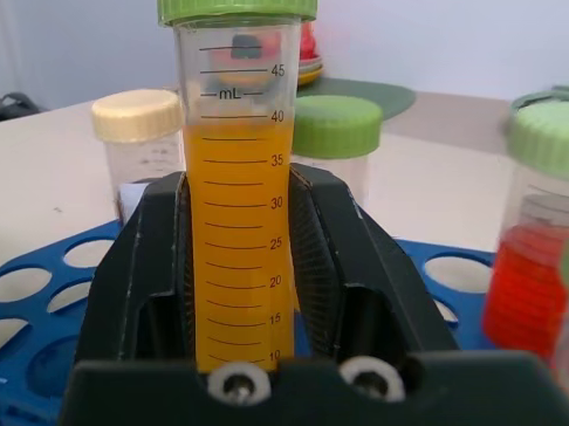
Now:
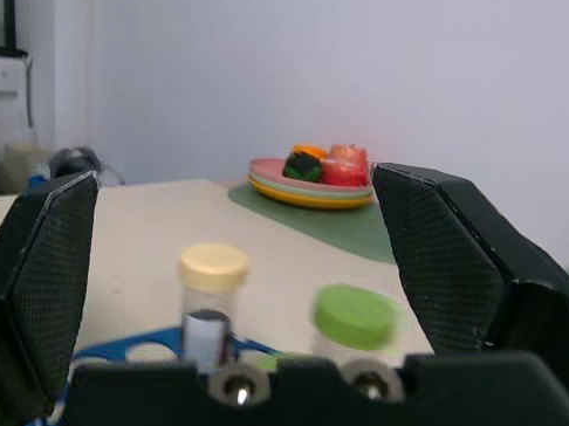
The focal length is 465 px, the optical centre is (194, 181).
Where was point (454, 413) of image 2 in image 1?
on the gripper
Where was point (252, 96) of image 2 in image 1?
out of view
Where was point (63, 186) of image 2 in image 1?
on the gripper
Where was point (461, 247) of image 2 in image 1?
on the gripper
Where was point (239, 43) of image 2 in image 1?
out of view
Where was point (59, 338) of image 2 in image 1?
on the gripper
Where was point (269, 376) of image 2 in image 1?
on the gripper
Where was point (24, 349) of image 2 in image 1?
on the gripper
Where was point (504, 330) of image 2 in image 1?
on the gripper
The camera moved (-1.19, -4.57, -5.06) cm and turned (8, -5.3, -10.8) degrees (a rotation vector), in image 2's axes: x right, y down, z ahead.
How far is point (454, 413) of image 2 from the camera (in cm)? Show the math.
Same point in image 1: it moves with the camera, so can't triangulate
Estimated depth ≈ 4.5 cm
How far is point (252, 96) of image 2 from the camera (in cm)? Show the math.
Same point in image 1: out of view, so can't triangulate
Estimated depth ≈ 89.3 cm
